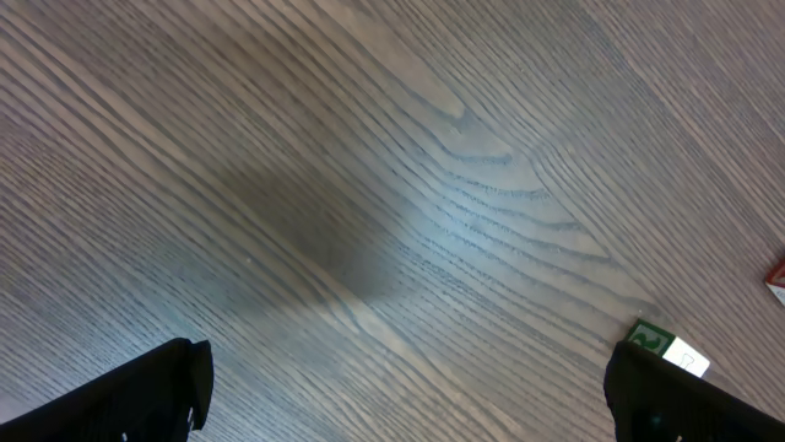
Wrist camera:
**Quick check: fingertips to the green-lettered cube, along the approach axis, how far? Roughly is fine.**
~11 cm

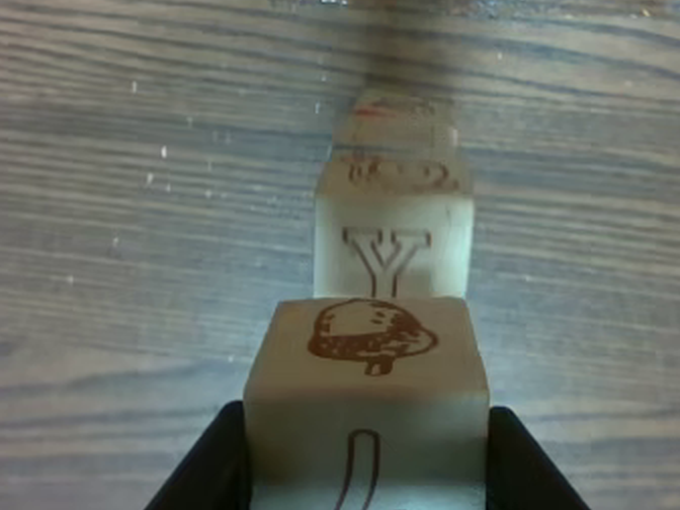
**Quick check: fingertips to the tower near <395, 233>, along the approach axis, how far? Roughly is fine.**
~4 cm

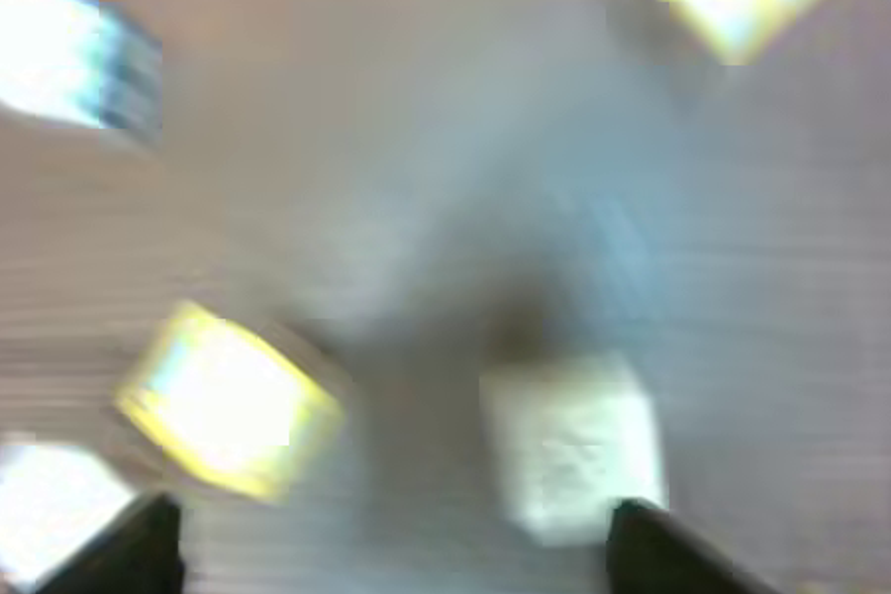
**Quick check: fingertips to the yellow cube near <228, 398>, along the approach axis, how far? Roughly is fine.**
~5 cm

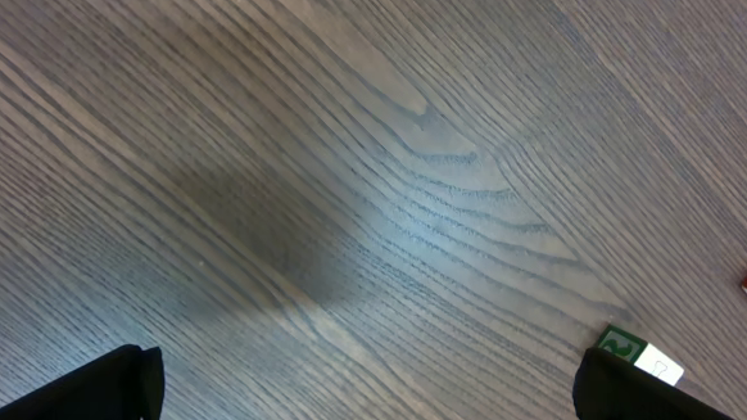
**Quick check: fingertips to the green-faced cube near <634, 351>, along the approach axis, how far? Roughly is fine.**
~11 cm

